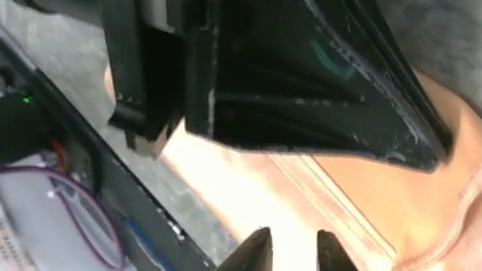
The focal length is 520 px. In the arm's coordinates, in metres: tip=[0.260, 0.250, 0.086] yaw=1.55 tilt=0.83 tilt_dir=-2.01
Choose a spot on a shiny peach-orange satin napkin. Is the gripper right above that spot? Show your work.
Shiny peach-orange satin napkin: pixel (447, 237)
Spot straight below the gripper: (405, 172)
Gap right in the image ≈ 0.017 m
Gap up in the image ≈ -0.023 m
Image right, in the arm's axes = (cos(yaw), sin(yaw)) = (cos(1.55), sin(1.55)) = (0.021, 1.000)
Image up, in the arm's axes = (-sin(yaw), cos(yaw)) = (-1.000, 0.021)
Move = gap right × image right + gap up × image up = 0.017 × (0.021, 1.000) + (-0.023) × (-1.000, 0.021) = (0.023, 0.017) m
Goal = tip + move = (0.260, 0.250) + (0.023, 0.017) = (0.283, 0.267) m
Distance to move = √(0.023² + 0.017²) = 0.029 m
Lined up (within 0.02 m)? 0.029 ≥ 0.02, so no
